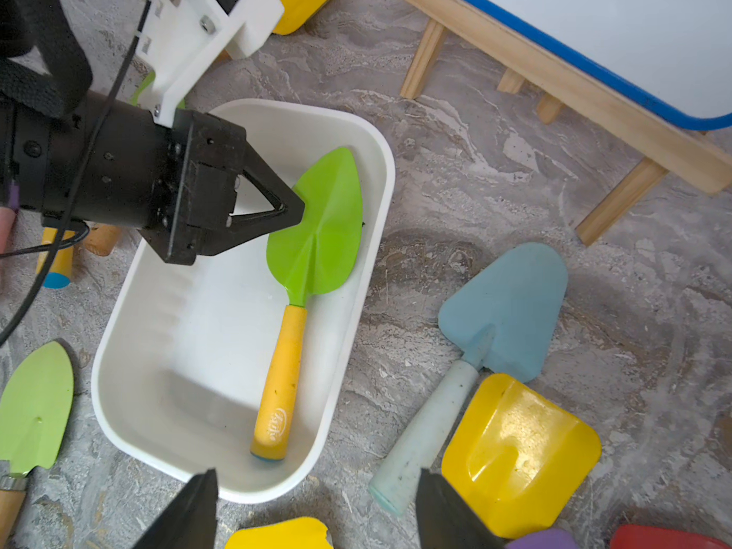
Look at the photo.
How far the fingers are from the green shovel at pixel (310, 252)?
17.6 cm.
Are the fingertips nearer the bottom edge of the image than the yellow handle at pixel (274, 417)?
Yes.
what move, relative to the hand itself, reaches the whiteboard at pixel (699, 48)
18.5 cm to the right, 11.0 cm up and 14.3 cm forward.
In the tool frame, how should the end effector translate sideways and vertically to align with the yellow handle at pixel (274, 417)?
3.2 cm to the left and 9.0 cm down.
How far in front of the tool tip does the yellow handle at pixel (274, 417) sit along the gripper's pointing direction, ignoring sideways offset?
11.5 cm.
